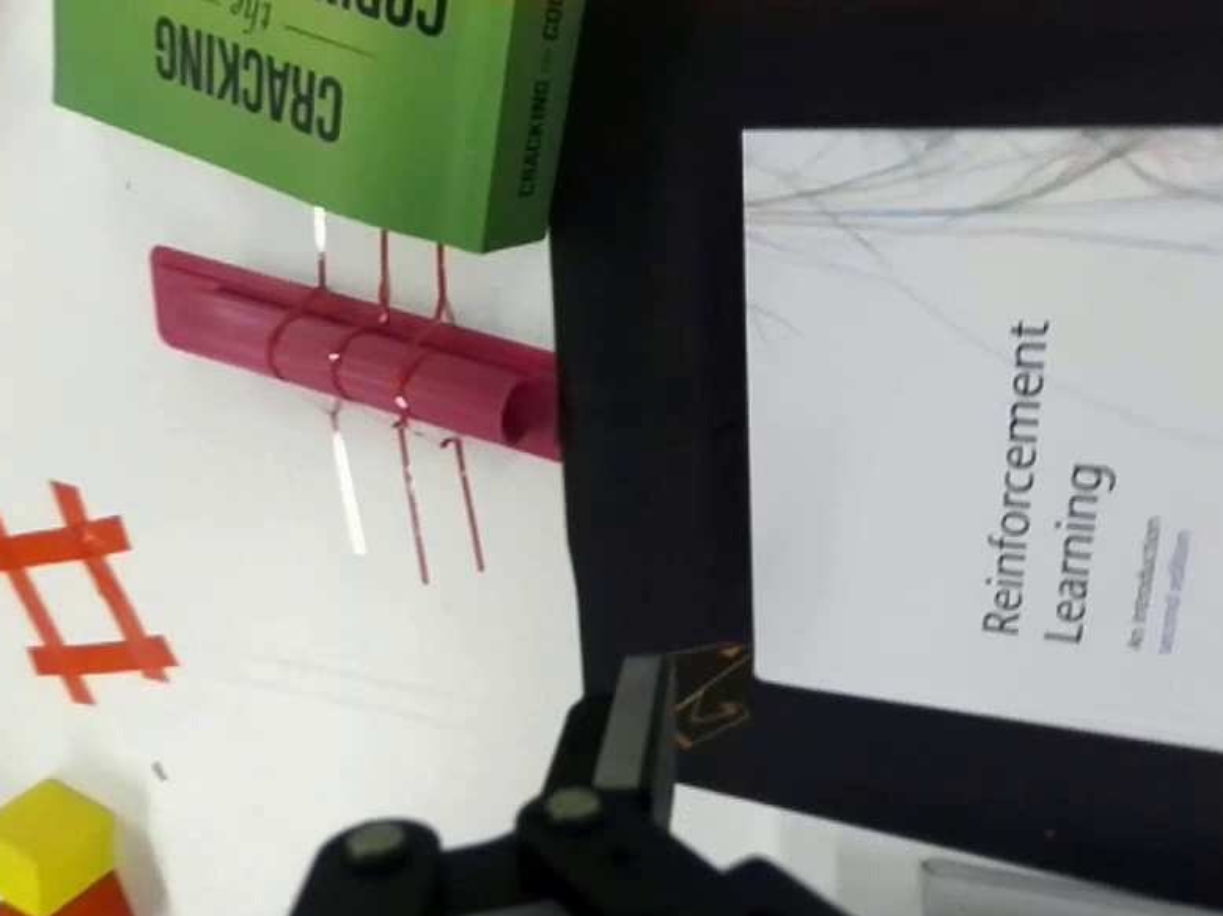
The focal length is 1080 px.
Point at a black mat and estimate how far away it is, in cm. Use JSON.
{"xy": [656, 392], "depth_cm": 39.4}
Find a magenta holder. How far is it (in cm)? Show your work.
Pixel: (359, 340)
Edges: (343, 399), (371, 302)
Apparent span = sqrt((371 - 343)**2 + (399 - 302)**2) = 101 px
True span ~ 4.2 cm
Depth = focal length * true span / apparent span = 1080 * 4.2 / 101 = 44.9 cm
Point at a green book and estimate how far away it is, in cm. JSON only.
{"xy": [310, 110], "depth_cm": 33.8}
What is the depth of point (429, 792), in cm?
53.3
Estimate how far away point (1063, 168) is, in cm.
31.9
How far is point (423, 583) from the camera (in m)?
0.478
